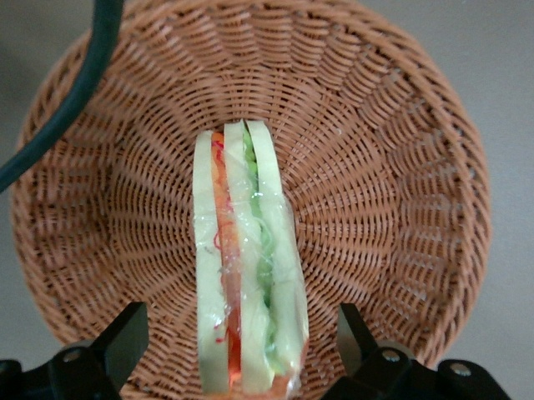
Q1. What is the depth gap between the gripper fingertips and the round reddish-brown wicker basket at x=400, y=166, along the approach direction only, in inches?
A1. Something like 2.4 in.

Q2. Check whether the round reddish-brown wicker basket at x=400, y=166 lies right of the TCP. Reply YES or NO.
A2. YES

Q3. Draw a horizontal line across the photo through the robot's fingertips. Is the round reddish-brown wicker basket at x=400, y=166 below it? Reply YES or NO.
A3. NO.

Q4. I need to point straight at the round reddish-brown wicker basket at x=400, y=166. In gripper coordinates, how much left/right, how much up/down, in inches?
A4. It's 3.9 in to the right and 2.7 in up.

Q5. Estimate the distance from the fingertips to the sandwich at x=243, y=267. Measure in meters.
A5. About 0.024 m straight-line.

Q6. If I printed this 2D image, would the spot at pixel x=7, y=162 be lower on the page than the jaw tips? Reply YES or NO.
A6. NO.

